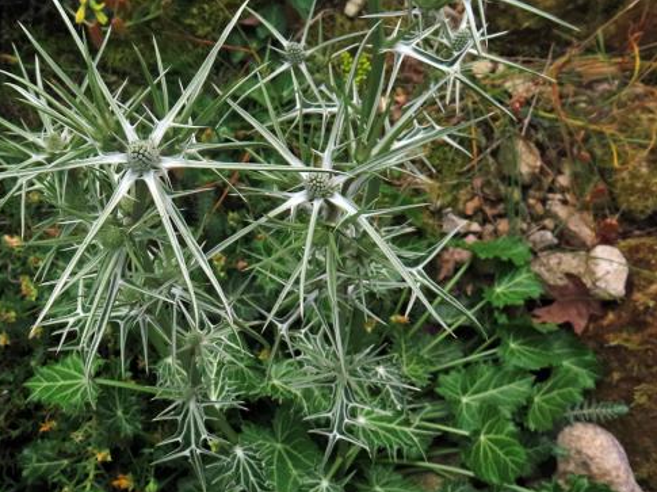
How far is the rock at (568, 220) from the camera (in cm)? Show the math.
Opposite edges: (555, 199), (590, 247)
Actual size ≈ 3.8 cm
Size in pixels = √((590 - 555)² + (247 - 199)²) = 59 px
Focal length ≈ 740 px
Distance from the camera = focal length · actual size / size in pixels = 740 · 3.8 / 59 = 47.7 cm
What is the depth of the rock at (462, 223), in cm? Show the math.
Opposite edges: (442, 213), (481, 232)
Actual size ≈ 2.9 cm
Size in pixels = √((481 - 442)² + (232 - 213)²) = 43 px
Distance from the camera = focal length · actual size / size in pixels = 740 · 2.9 / 43 = 49.9 cm
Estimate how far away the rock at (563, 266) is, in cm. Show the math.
Opposite edges: (531, 264), (587, 264)
Actual size ≈ 3.5 cm
Size in pixels = 587 - 531 = 56 px
Distance from the camera = focal length · actual size / size in pixels = 740 · 3.5 / 56 = 46.2 cm
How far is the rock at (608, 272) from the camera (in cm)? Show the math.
Opposite edges: (609, 245), (609, 300)
Actual size ≈ 3.3 cm
Size in pixels = 300 - 245 = 55 px
Distance from the camera = focal length · actual size / size in pixels = 740 · 3.3 / 55 = 44.4 cm
